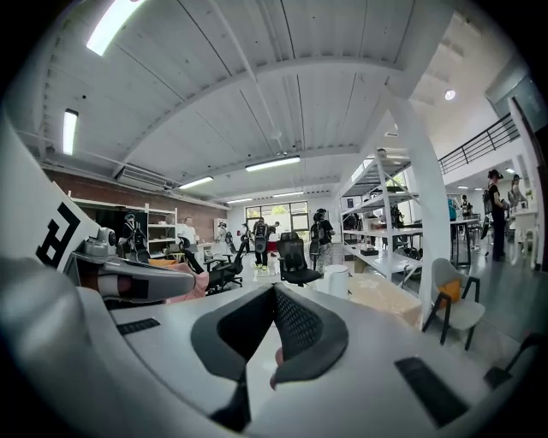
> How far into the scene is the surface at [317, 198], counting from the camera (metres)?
5.42 m
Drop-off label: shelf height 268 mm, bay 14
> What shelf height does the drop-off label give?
The label gives a shelf height of 268 mm.
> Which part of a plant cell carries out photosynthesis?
The chloroplast
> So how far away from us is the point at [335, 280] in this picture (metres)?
0.60 m
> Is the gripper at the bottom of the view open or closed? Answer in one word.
Open
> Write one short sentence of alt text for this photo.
A fisheye view from a gripper shows a busy workshop with shelves, chairs and several people.
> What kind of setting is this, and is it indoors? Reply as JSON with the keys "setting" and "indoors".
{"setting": "workshop or lab", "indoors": true}
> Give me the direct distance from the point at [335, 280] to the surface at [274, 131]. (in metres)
2.05 m
